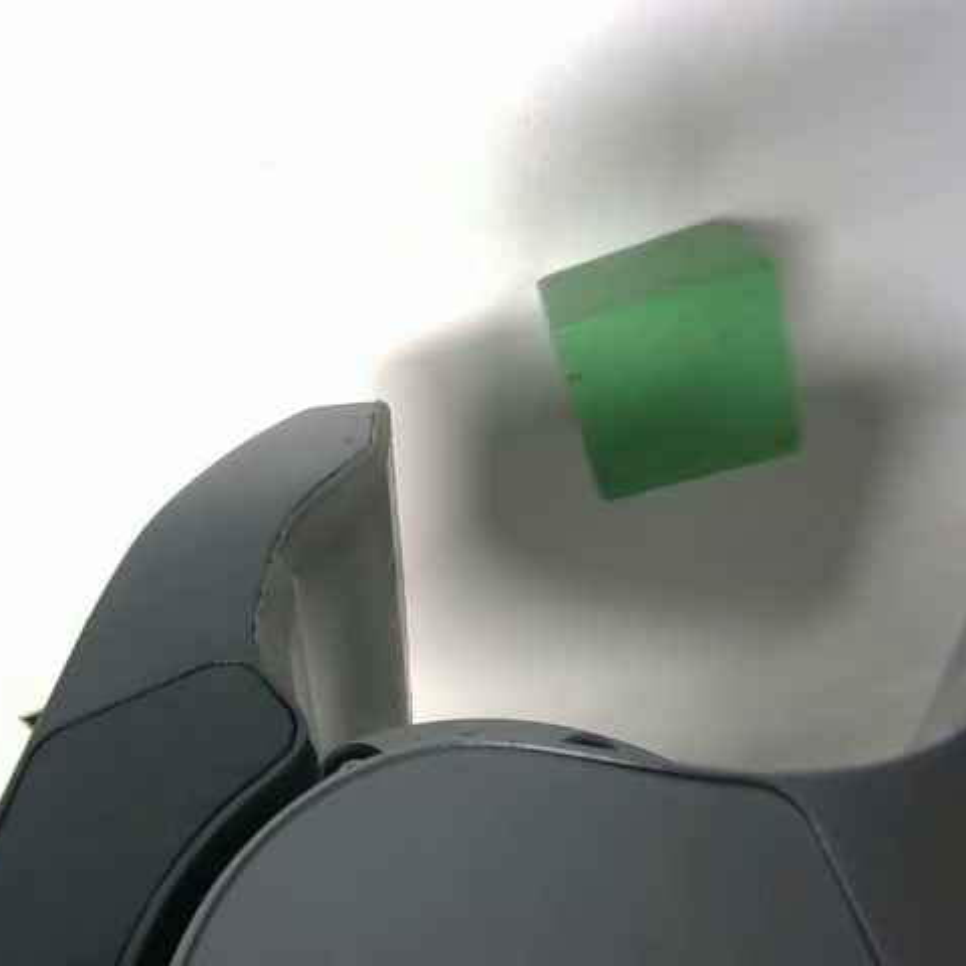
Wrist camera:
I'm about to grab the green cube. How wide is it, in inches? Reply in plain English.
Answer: About 1.6 inches.
